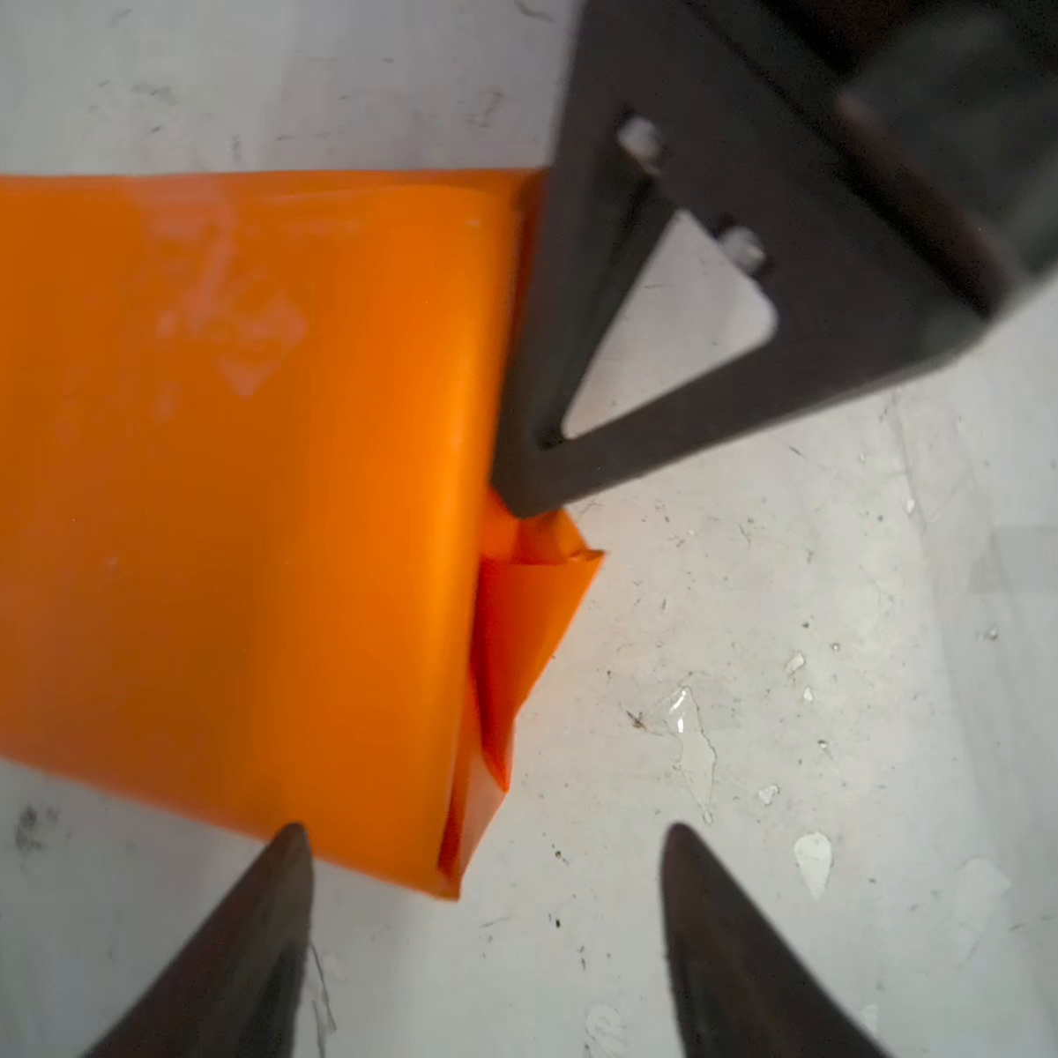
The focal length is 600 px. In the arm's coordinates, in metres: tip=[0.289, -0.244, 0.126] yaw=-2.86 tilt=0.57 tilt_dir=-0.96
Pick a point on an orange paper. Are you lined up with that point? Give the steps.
Orange paper: pixel (115, 519)
Spot straight below the gripper: (550, 710)
Gap right in the picture ≈ -0.084 m
Gap up in the picture ≈ 0.054 m
Picture right, in the arm's axes = (cos(yaw), sin(yaw)) = (cos(-2.86), sin(-2.86)) = (-0.961, -0.278)
Picture up, in the arm's axes = (-sin(yaw), cos(yaw)) = (0.278, -0.961)
Move = gap right × picture right + gap up × picture up = -0.084 × (-0.961, -0.278) + 0.054 × (0.278, -0.961) = (0.096, -0.029) m
Goal = tip + move = (0.289, -0.244) + (0.096, -0.029) = (0.385, -0.273) m
Length of the move = √(0.096² + (-0.029)²) = 0.100 m
Lined up (within 0.02 m)? 0.100 ≥ 0.02, so no
